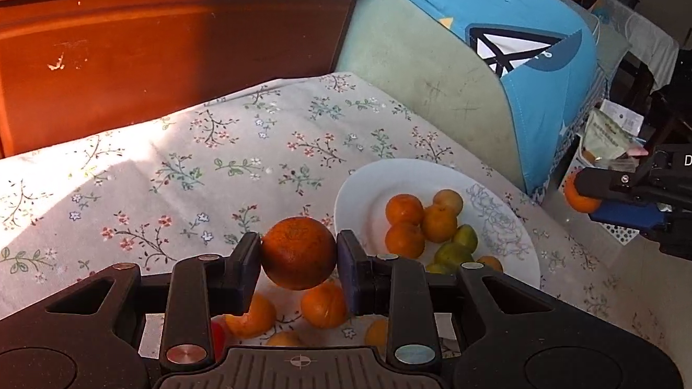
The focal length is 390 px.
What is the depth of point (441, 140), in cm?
45.3
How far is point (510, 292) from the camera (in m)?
0.08
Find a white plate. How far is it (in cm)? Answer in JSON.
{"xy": [364, 198], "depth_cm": 34.1}
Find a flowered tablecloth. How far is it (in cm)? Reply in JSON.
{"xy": [102, 204], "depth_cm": 27.4}
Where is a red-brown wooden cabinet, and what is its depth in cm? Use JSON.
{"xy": [154, 47], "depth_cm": 34.0}
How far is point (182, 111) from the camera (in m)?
0.41
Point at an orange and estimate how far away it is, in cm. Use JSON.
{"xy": [298, 252], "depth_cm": 14.7}
